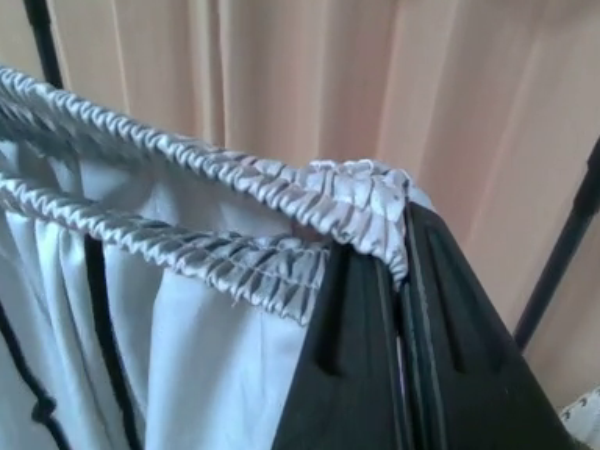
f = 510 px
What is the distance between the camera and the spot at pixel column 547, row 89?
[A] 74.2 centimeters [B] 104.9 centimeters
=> [A]
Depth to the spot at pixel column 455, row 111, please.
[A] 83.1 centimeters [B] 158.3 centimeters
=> [A]
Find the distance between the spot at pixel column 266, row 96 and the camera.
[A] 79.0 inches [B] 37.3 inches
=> [B]
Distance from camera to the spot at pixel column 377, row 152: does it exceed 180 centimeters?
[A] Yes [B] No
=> [B]
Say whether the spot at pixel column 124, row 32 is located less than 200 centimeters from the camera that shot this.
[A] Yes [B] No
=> [A]
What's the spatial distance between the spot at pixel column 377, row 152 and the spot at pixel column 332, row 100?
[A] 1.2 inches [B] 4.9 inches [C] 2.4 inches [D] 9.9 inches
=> [B]
